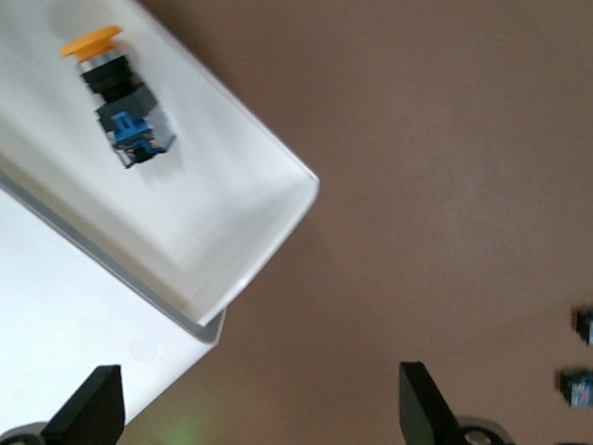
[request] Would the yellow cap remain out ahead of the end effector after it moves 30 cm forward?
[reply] No
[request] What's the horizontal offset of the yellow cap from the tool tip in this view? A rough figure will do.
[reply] Left: 11 cm
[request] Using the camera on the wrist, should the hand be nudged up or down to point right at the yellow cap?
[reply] Up
